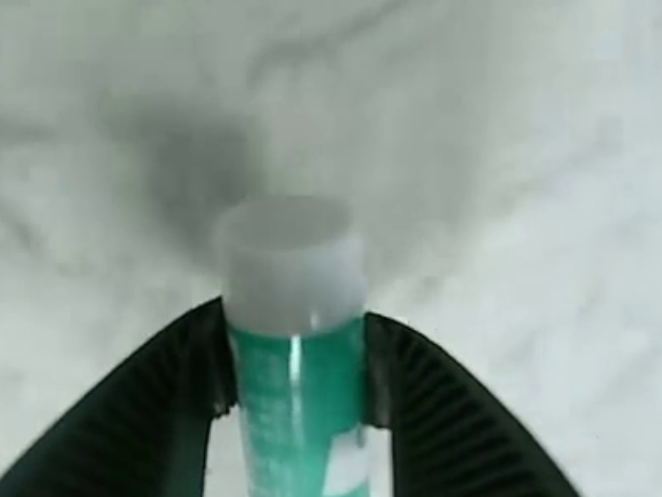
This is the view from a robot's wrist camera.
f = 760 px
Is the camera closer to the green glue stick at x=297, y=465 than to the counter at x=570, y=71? yes
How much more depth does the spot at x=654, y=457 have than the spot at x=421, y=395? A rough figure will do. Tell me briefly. Around 0.08 metres, I think.
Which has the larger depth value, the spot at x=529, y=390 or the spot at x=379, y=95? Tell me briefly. That would be the spot at x=529, y=390.
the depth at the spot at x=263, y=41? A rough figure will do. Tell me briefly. The depth is 0.14 metres.
